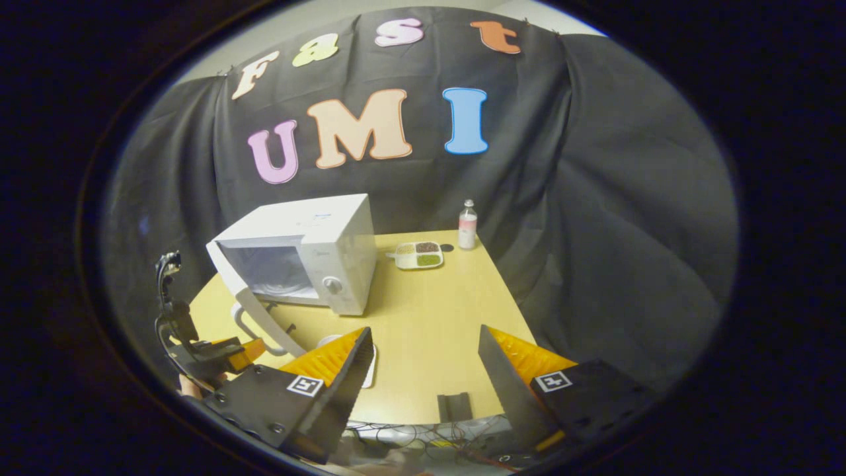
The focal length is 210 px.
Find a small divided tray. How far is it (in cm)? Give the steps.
Location: (419, 254)
Endpoints: (392, 257), (443, 254)
Span in pixels = √((443 − 392)² + (257 − 254)²) = 51 px
Actual span ≈ 17.9 cm
Distance = focal length × actual span ÷ span in pixels = 210 × 17.9 ÷ 51 = 73.7 cm
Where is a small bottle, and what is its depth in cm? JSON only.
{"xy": [467, 225], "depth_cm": 70.2}
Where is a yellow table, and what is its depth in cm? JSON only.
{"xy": [435, 310], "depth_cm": 52.0}
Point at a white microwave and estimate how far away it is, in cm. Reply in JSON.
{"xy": [310, 254], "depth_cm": 40.2}
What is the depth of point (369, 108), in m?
0.590
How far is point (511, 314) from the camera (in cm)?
47.2
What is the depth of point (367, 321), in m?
0.498
